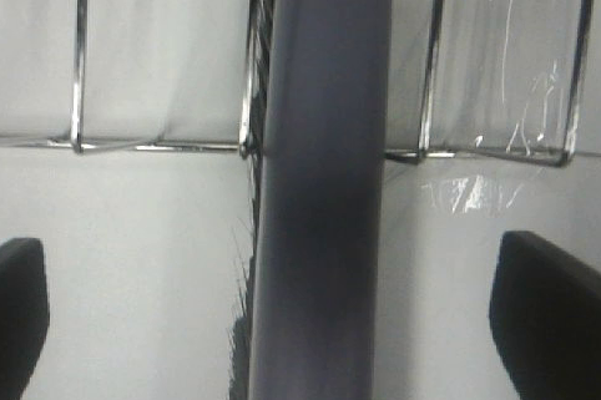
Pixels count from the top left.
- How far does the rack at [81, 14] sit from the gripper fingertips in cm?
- My estimate: 16.2 centimeters.
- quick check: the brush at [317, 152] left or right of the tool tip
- That's right.
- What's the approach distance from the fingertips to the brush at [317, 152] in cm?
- Estimated 2.5 centimeters.
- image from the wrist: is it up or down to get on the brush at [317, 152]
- Should be up.
